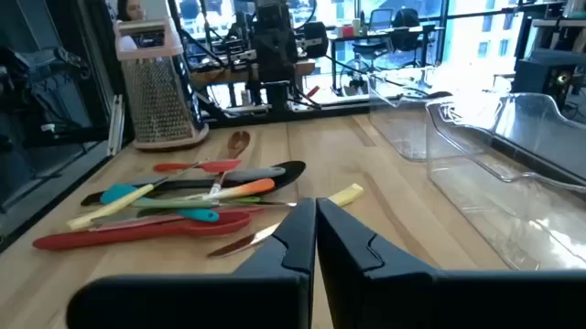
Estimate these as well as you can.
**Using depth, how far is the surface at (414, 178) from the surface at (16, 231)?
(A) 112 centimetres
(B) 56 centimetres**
B

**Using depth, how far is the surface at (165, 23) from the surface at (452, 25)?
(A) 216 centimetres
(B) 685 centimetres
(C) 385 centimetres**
C

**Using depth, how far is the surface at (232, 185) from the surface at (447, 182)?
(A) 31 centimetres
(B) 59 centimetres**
A

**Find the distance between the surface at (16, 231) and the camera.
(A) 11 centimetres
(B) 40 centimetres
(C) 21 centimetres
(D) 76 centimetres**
B

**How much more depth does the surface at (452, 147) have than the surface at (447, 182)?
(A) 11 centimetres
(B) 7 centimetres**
B

